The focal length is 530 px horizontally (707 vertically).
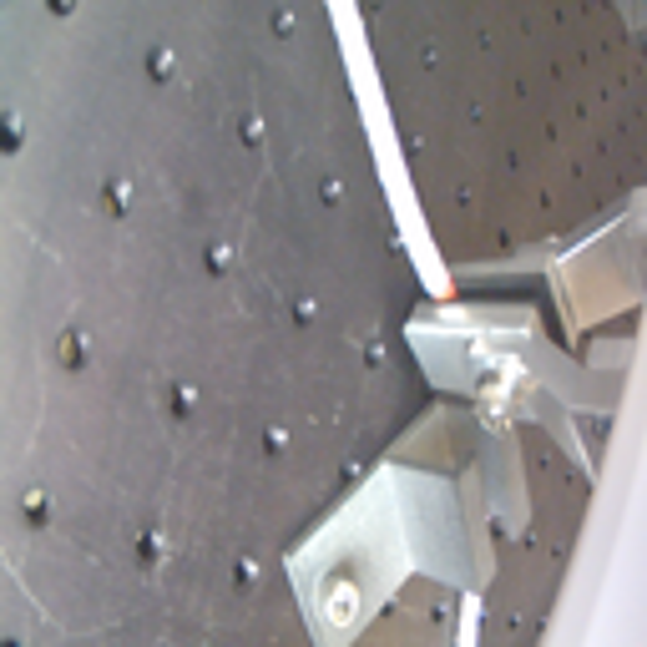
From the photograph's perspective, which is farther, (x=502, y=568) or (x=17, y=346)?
(x=502, y=568)

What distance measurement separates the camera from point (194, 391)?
110mm

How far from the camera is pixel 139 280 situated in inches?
4.07

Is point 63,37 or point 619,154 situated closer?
point 63,37

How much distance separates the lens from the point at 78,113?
95 millimetres

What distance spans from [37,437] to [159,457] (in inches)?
1.00

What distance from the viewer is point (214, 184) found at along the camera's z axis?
0.373ft

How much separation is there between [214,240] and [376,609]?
0.085 metres

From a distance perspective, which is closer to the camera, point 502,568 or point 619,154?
point 502,568

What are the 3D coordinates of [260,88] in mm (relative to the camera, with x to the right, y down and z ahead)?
(-14, -42, 120)

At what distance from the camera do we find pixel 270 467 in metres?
0.121

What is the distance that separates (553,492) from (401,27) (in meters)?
0.148

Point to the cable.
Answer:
[386, 128]

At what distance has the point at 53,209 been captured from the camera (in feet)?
0.304

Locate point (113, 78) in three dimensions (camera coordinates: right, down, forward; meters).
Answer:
(-0.042, -0.038, 0.100)

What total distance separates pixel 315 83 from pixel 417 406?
0.073 metres

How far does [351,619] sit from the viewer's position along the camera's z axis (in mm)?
129

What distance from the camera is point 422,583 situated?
15.2 cm
